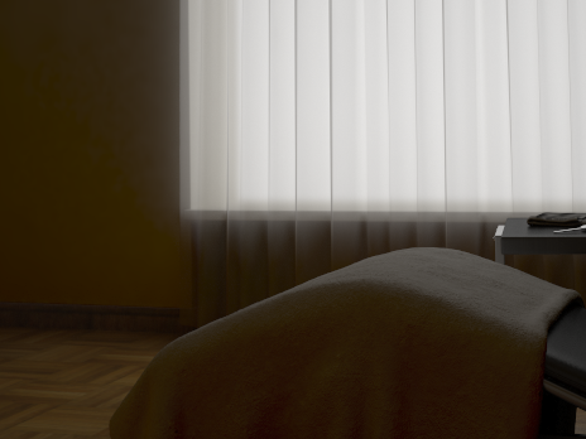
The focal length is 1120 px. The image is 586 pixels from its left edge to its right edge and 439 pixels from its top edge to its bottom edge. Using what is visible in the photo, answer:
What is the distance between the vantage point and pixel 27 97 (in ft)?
15.3

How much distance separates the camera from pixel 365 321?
2155 millimetres

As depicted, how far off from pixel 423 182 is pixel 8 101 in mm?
1834

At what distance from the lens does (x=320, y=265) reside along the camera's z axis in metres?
4.18

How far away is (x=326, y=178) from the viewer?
4155mm

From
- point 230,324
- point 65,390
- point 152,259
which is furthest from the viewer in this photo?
point 152,259

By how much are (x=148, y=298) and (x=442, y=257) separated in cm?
221

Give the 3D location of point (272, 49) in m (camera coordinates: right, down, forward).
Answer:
(-0.08, -0.63, 4.13)

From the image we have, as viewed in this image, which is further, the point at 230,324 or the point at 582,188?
the point at 582,188

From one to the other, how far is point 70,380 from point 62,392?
0.17 metres

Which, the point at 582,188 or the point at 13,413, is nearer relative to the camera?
the point at 13,413

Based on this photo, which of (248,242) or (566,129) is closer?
(566,129)

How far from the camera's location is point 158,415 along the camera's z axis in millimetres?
2309

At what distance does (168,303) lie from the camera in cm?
450

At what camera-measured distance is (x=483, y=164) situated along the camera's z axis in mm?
3942

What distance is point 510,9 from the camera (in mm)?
3804

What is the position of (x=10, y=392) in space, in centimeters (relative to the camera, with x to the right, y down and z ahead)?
(-86, 52, 362)

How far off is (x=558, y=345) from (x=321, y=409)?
1.54 feet

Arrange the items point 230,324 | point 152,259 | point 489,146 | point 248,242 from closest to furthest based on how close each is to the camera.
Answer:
point 230,324 < point 489,146 < point 248,242 < point 152,259

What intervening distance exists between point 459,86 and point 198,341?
191 centimetres

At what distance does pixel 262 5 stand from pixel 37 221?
1.33 m

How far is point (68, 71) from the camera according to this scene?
4582 mm

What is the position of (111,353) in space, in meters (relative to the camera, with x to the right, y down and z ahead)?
(-0.64, 0.47, 4.15)
